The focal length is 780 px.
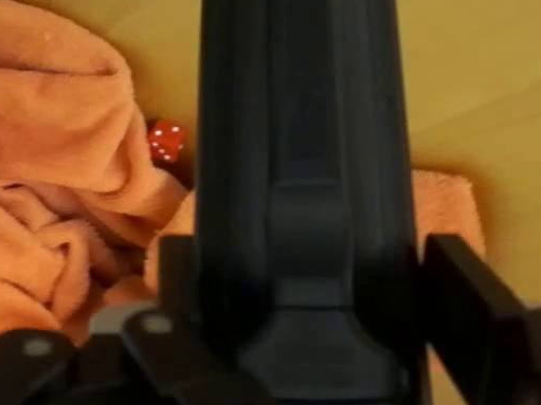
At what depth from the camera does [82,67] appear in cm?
37.3

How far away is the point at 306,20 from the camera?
0.533 feet

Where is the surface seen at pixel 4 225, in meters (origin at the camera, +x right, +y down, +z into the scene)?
(-0.136, 0.012, 0.385)

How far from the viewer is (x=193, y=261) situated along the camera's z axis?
14.8 cm

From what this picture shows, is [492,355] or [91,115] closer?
[492,355]

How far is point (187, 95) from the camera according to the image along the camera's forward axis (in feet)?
1.27

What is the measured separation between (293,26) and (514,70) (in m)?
0.18

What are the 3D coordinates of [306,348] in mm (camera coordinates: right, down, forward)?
(6, 26, 140)

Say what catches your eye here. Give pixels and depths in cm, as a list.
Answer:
- remote (301, 34): 16.1 cm
- red die (166, 141): 40.3 cm

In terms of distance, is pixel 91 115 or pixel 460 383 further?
pixel 91 115

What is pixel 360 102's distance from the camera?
161mm

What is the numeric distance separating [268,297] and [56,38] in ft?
0.87

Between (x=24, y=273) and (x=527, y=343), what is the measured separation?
32.3cm

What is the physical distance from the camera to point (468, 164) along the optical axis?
1.197ft

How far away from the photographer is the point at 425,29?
31.8cm

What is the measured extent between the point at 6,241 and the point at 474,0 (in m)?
0.25

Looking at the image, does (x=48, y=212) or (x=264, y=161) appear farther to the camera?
(x=48, y=212)

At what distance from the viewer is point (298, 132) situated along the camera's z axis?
0.15m
